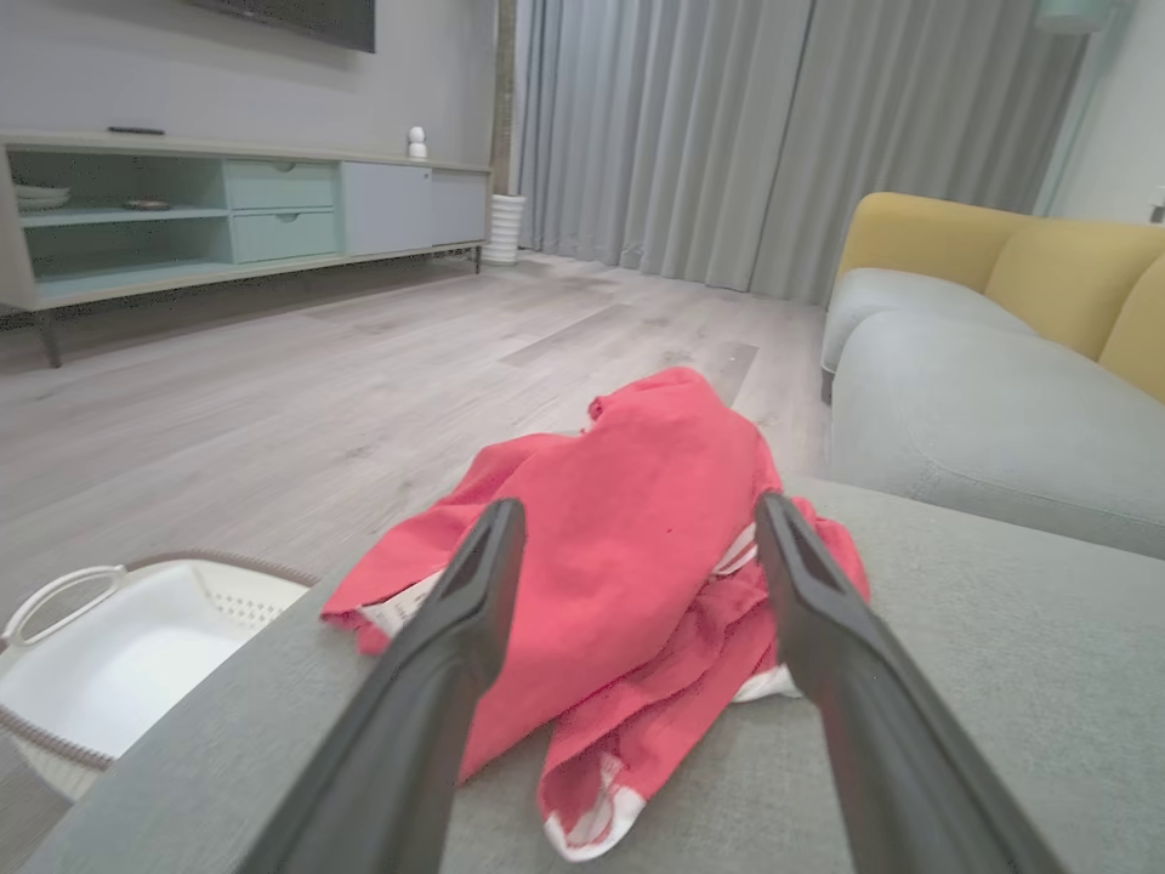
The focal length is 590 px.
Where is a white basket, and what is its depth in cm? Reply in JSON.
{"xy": [78, 684], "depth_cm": 53.7}
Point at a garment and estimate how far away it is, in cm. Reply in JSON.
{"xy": [643, 626], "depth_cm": 22.6}
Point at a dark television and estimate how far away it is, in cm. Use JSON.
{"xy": [347, 32], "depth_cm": 217.2}
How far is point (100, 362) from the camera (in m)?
1.40
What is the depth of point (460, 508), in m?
0.32
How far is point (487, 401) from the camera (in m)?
1.52
